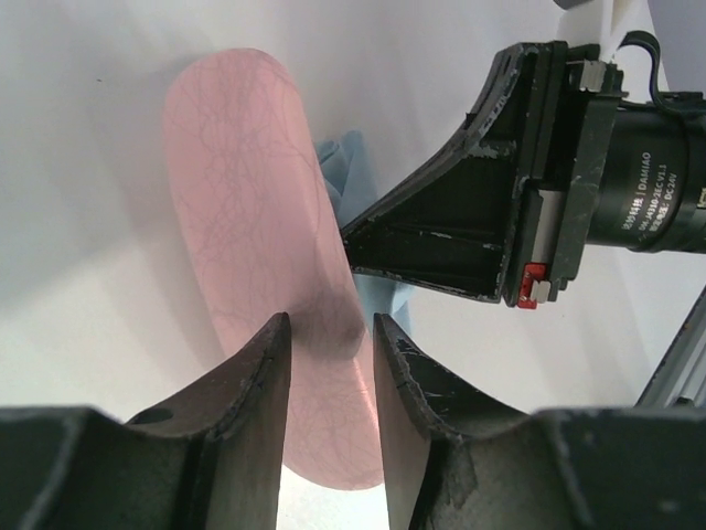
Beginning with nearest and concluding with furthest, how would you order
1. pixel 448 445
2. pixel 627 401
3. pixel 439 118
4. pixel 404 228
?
pixel 448 445
pixel 404 228
pixel 439 118
pixel 627 401

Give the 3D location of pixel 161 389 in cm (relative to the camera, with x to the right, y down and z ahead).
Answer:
(-7.8, 5.1, 19.1)

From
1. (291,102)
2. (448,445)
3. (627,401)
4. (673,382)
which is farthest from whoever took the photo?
(673,382)

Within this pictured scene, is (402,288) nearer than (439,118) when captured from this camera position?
Yes

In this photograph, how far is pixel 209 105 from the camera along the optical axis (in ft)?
0.470

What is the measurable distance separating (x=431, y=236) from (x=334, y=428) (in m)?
0.091

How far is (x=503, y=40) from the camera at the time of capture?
32.6 cm

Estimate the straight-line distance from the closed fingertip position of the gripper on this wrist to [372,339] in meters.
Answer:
0.014

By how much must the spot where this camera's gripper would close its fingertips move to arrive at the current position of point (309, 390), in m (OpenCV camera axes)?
(-0.007, 0.022, 0.004)

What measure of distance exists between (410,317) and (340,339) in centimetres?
13.1

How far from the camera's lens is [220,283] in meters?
0.153

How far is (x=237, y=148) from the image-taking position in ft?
0.465

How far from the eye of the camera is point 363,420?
0.506 ft

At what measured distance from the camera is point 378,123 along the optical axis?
0.260 metres

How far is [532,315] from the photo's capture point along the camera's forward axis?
13.44 inches

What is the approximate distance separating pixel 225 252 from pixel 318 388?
5.2 centimetres

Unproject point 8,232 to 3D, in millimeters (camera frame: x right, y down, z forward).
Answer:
(-120, -11, 161)

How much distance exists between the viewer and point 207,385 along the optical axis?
0.088m

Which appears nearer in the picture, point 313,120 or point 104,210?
point 104,210

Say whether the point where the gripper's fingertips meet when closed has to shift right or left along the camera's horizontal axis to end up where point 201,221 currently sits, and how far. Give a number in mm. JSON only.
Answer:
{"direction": "left", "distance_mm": 41}

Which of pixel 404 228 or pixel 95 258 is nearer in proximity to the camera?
pixel 95 258

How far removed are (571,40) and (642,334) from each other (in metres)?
0.353

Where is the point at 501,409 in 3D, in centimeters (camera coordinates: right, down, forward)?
(2.4, 2.3, 7.6)

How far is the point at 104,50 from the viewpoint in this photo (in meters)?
0.180

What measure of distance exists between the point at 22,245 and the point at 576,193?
0.197m

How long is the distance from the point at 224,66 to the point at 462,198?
0.347 feet

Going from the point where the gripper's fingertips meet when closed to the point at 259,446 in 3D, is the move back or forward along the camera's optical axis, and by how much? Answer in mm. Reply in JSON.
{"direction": "back", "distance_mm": 67}
